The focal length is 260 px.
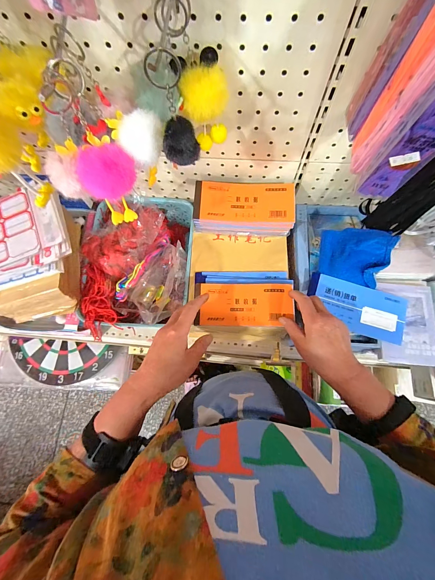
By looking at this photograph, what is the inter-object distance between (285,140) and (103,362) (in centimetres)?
69.1

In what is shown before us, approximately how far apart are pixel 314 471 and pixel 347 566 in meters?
0.06

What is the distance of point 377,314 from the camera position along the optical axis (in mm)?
455

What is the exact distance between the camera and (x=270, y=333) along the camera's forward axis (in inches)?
19.15

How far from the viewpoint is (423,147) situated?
0.21 metres

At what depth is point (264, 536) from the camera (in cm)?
18.1

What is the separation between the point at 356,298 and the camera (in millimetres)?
463

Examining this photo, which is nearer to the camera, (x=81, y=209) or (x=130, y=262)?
(x=130, y=262)

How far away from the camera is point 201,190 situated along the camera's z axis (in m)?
0.46

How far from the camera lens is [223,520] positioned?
0.606 ft

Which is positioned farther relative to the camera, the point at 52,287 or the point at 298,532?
the point at 52,287

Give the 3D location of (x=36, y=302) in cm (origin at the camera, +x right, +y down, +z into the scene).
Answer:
(-30.3, 2.2, 43.6)

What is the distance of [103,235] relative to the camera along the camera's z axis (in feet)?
1.66

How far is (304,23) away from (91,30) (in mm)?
224

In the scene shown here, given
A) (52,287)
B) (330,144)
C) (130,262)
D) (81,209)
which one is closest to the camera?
(330,144)

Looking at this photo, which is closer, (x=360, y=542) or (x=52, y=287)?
(x=360, y=542)

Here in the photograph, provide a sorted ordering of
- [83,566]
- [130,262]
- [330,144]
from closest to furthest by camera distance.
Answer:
[83,566] < [330,144] < [130,262]

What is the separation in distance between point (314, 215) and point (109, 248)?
0.42 m

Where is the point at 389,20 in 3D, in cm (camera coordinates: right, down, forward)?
(16.1, -25.3, 24.4)

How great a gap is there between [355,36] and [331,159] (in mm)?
161

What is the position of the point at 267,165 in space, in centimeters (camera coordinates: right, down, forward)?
(8.4, -21.1, 44.1)

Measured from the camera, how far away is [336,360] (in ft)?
1.19

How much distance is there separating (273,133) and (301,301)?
0.25 m
